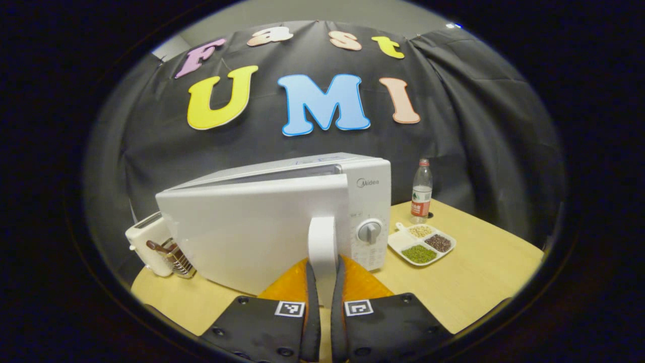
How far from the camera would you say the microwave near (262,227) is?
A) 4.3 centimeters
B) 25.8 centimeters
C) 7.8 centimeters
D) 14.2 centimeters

D

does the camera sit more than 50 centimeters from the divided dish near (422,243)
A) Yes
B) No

B

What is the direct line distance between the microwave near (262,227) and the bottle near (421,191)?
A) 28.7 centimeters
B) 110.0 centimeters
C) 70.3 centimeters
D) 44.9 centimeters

D

